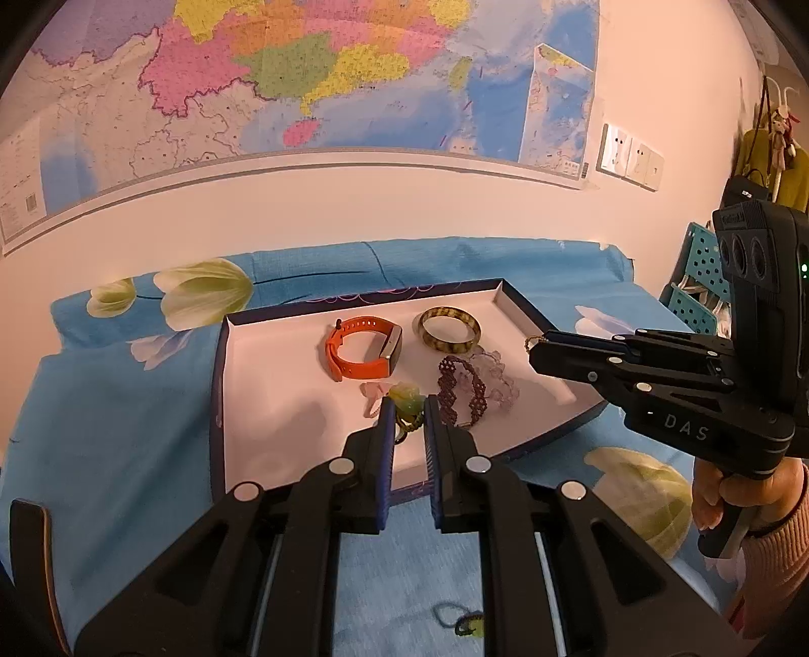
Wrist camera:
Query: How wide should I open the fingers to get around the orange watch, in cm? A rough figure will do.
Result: 6 centimeters.
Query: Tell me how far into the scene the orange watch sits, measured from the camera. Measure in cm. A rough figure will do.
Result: 24 centimeters.
